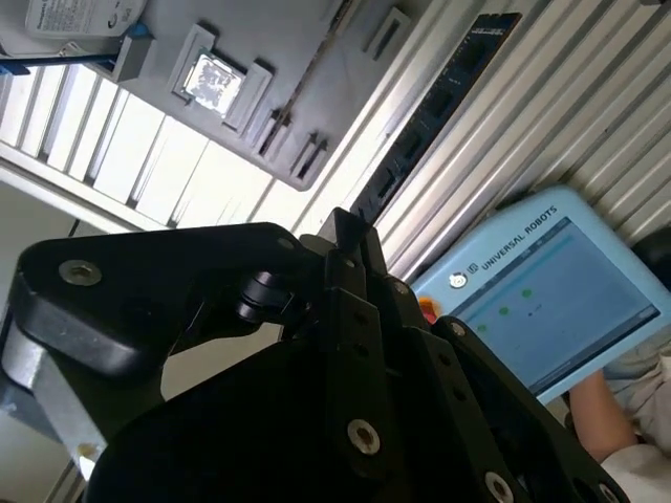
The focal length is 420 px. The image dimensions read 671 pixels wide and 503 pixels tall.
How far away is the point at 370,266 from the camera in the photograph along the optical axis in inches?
5.07

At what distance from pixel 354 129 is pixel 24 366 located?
0.310m

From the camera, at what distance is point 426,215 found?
1.271 ft

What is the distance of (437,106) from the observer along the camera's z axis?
14.0 centimetres

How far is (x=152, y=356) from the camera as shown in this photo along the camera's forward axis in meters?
0.068

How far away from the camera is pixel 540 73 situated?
0.330 m

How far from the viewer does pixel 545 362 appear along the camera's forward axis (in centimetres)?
43.9

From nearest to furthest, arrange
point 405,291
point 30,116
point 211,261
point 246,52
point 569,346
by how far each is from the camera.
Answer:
point 211,261 → point 405,291 → point 246,52 → point 30,116 → point 569,346

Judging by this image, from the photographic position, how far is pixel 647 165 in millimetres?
367

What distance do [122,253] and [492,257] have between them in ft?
1.131

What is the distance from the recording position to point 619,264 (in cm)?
37.8

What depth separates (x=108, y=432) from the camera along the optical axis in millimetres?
61

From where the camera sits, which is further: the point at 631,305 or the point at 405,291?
the point at 631,305

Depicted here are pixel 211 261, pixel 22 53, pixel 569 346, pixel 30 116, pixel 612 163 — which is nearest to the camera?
pixel 211 261

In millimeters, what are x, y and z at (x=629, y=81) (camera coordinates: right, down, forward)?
(239, -138, 333)

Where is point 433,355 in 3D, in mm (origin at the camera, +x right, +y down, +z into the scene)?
(21, 22, 88)

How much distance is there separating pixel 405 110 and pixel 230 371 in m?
0.311

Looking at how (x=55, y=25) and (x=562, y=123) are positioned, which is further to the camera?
(x=562, y=123)

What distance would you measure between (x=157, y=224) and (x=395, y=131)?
23.4 centimetres

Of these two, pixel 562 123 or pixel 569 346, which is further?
pixel 569 346

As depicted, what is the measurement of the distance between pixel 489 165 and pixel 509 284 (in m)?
0.114

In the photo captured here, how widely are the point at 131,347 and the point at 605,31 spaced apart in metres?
0.393

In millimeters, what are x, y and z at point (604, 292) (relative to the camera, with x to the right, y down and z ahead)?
(260, 41, 397)
